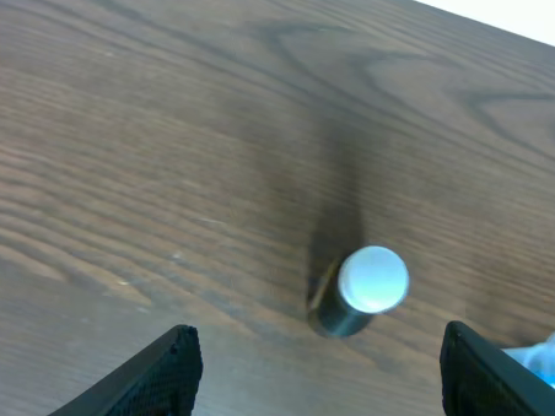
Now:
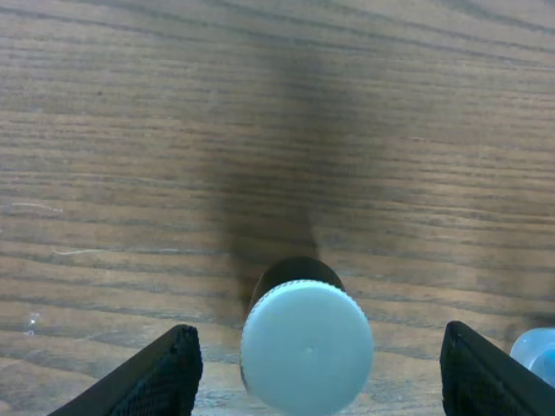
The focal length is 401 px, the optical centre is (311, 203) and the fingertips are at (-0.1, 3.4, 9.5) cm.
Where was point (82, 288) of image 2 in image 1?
[211, 245]
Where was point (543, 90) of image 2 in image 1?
[537, 196]
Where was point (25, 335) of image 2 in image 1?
[170, 263]
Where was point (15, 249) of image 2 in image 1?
[176, 209]
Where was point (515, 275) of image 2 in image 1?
[490, 313]
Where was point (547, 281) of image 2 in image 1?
[511, 323]
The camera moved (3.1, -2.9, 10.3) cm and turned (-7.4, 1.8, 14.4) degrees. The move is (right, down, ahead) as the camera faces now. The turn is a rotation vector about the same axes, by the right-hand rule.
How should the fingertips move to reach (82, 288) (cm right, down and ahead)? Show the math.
Match in image 1: (211, 245)
Lens distortion: small
With the camera's turn undone = (211, 245) rotated by (7.4, -1.8, -14.4) degrees = (206, 219)
Disparity in x = 206 - 82 = 124 px
Pixels from centre = 206 - 311 = -105 px
Depth = (focal length * move right - pixels from centre * move ahead) / disparity = (401 * 3.1 - (-105) * 10.3) / 124 = (1243.1 - (-1081.5)) / 124 = 2324.6 / 124 = 18.7 cm
Right of the camera ~ -10.8 cm
Down from the camera ~ 4.1 cm
Offset = (right, down, depth) - fingertips = (-10.8, 4.1, 18.7) - (-0.1, 3.4, 9.5) = (-10.7, 0.7, 9.2) cm
Would the fingertips close on that exact spot? no
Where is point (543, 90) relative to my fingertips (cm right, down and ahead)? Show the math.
Match in image 1: (537, 196)
Lens distortion: small
With the camera's turn undone = (537, 196) rotated by (7.4, -1.8, -14.4) degrees = (510, 90)
Disparity in x = 510 - 543 = -33 px
Pixels from centre = 510 - 311 = 199 px
Depth = (focal length * move right - pixels from centre * move ahead) / disparity = (401 * 3.1 - 199 * 10.3) / (-33) = (1243.1 - 2049.7) / (-33) = -806.6 / (-33) = 24.4 cm
Right of the camera ~ 14.3 cm
Down from the camera ~ -7.0 cm
Offset = (right, down, depth) - fingertips = (14.3, -7.0, 24.4) - (-0.1, 3.4, 9.5) = (14.4, -10.4, 14.9) cm
Would the fingertips close on that exact spot? no
